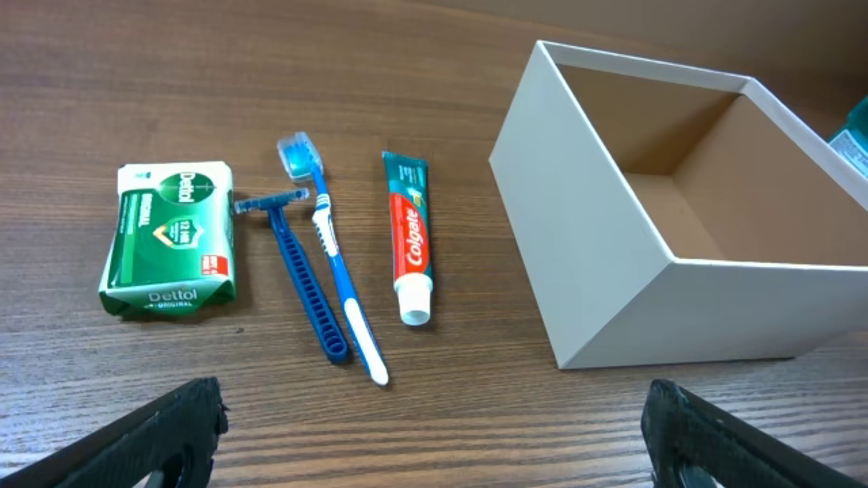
Sideways, where's the blue razor at (269, 204) compared to the fingertips? Measure in cm.
=> Left: 9.9 cm
from the fingertips, is the blue-and-white toothbrush at (300, 156) under 50 cm away
=> Yes
The blue razor at (269, 204): still ahead of the fingertips after they advance 40 cm in the direction they face?
=> No
